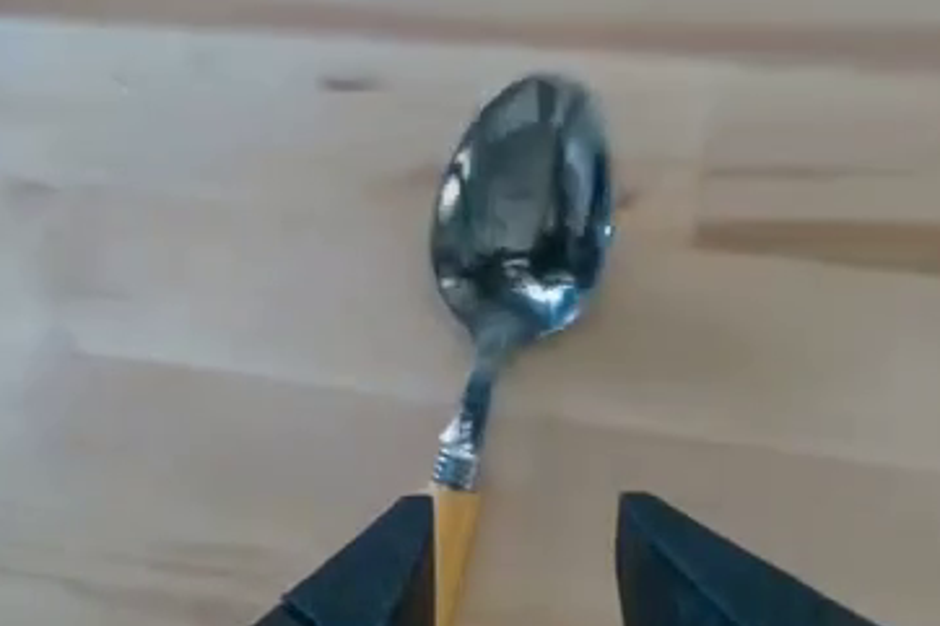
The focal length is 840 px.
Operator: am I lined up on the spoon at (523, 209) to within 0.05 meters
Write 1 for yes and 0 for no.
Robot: 1
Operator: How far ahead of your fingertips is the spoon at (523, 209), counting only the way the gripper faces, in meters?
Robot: 0.107
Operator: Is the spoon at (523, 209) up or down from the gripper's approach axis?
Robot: up
